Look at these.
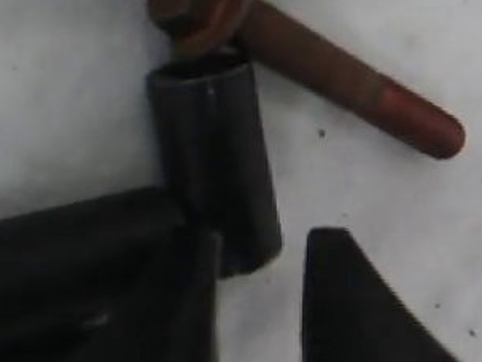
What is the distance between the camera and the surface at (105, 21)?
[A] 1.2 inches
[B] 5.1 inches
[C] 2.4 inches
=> [B]
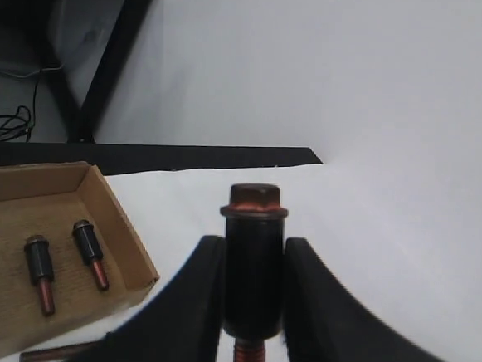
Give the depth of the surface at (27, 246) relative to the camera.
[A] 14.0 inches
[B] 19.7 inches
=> [A]
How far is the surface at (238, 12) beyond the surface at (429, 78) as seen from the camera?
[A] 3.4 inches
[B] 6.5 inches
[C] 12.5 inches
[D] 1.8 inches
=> [C]
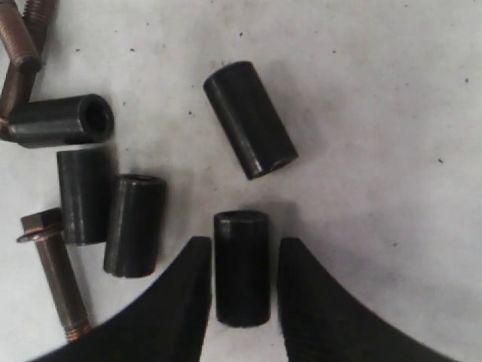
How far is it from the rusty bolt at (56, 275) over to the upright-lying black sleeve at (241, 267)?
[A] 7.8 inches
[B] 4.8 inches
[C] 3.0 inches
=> [C]
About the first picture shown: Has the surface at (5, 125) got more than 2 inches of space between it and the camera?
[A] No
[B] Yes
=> [B]
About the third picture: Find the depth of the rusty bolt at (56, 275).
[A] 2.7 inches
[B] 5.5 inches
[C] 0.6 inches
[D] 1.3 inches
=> [B]
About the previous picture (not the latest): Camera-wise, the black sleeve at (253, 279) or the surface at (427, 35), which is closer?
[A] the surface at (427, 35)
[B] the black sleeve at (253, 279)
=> [B]
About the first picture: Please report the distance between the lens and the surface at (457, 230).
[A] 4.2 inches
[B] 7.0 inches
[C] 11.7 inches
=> [B]
